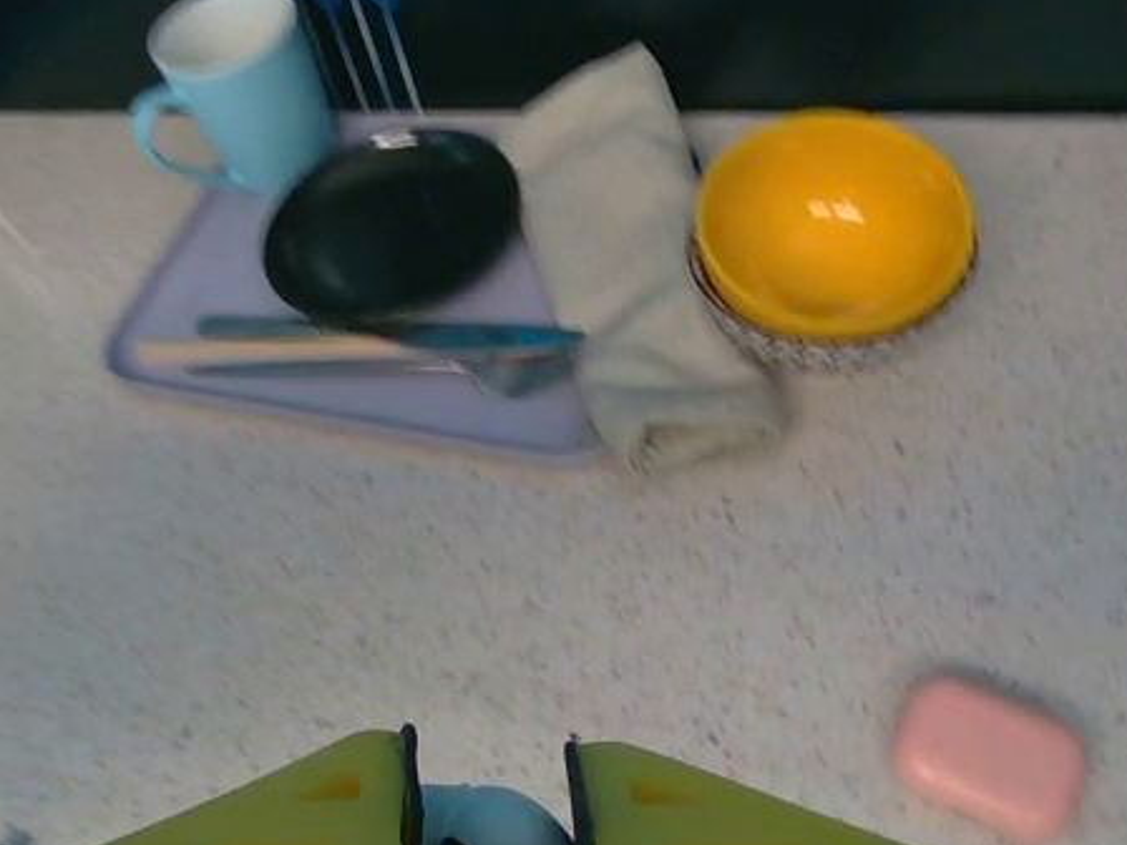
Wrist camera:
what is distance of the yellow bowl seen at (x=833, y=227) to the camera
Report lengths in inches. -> Approximately 17.4 in
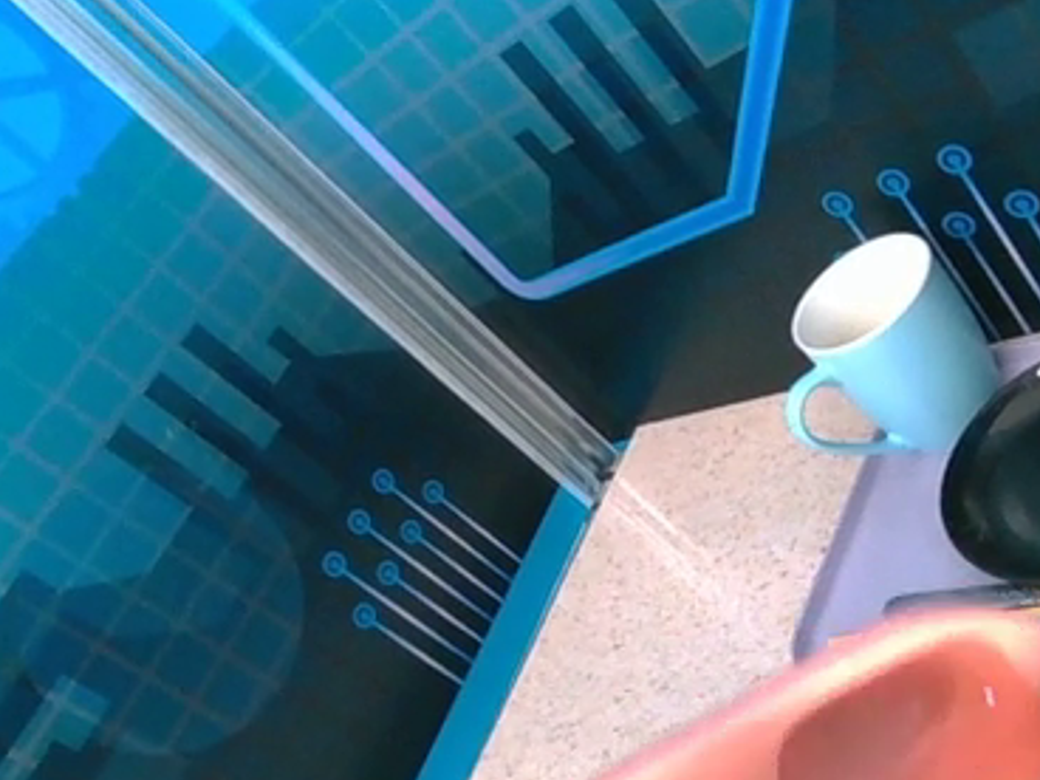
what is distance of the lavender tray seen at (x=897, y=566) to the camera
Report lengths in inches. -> Approximately 23.1 in
